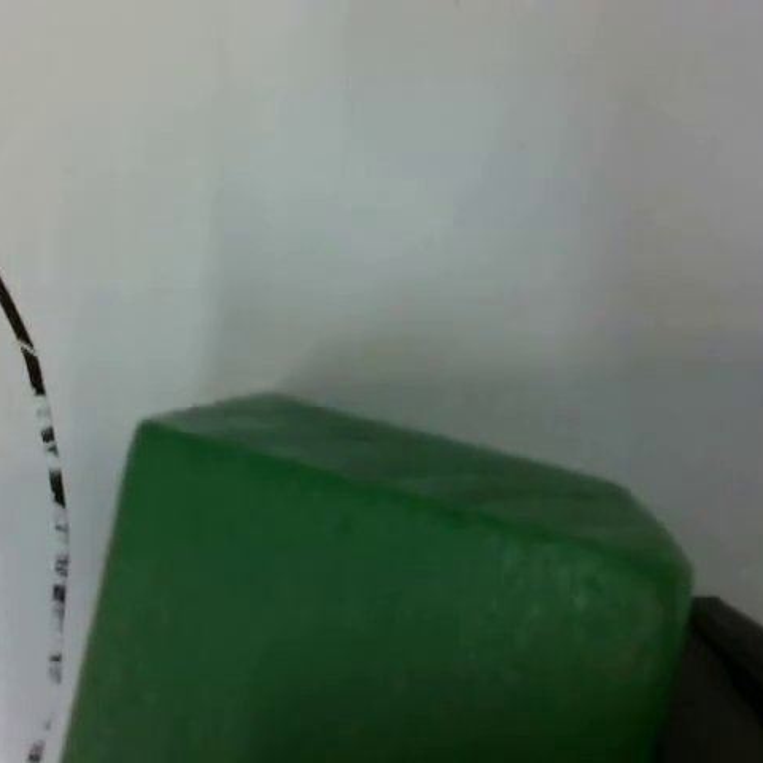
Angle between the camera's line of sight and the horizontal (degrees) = 82
